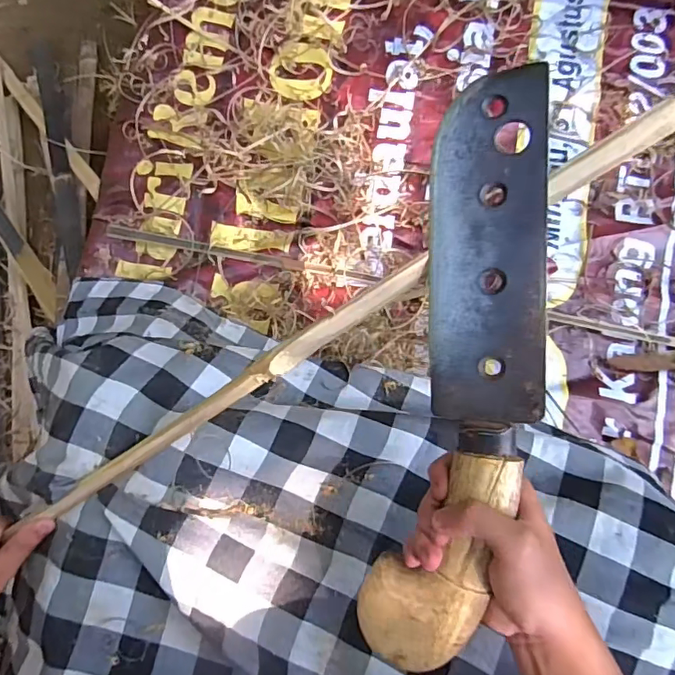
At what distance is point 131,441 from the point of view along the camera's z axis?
394 millimetres

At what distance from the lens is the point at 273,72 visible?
67.4 cm

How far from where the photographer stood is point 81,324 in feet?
1.924

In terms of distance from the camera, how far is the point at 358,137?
0.656 m

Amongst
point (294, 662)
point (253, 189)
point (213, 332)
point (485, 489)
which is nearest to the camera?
point (485, 489)

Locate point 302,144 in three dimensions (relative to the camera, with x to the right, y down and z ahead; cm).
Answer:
(-4.3, -23.8, 63.5)

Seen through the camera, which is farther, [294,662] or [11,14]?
[11,14]

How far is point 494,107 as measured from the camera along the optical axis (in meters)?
0.316

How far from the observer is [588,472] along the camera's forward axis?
42.8 centimetres

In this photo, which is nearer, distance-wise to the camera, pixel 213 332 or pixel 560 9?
pixel 213 332

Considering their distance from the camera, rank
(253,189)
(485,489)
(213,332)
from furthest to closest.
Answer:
(253,189)
(213,332)
(485,489)

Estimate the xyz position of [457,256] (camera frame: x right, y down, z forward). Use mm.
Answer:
(75, -51, 325)

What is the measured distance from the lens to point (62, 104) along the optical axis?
1.034m

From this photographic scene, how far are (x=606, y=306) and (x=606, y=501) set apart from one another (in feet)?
1.075

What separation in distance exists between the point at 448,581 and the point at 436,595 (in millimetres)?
14

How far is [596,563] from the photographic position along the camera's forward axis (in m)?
0.390

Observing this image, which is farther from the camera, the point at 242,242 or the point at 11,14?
the point at 11,14

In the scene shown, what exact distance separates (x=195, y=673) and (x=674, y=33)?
0.946 meters

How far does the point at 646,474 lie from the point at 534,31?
58.9 centimetres

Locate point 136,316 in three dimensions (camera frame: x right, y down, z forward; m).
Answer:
(-0.220, -0.023, 0.557)

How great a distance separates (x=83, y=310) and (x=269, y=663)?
1.392 feet

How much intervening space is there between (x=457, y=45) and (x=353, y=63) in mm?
144

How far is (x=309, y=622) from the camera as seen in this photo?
15.80 inches
